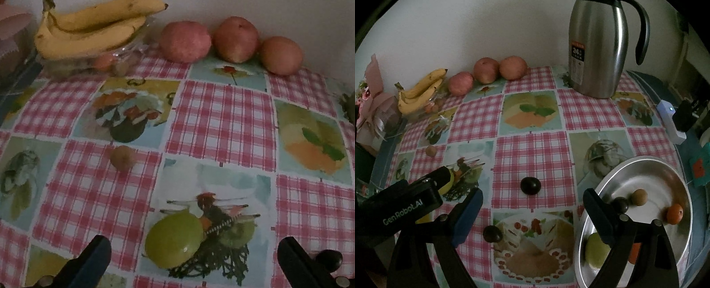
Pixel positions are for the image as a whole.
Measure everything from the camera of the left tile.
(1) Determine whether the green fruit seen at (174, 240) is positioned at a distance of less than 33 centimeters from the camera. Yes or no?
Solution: yes
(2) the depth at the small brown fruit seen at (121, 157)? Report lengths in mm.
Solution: 197 millimeters
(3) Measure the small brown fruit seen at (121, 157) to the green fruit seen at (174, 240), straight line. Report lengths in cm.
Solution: 9.5 centimeters
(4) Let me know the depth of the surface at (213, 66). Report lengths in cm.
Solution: 31.3 centimeters
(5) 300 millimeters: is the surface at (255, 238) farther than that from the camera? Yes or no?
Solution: no
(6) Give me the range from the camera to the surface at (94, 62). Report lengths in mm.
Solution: 289 millimeters
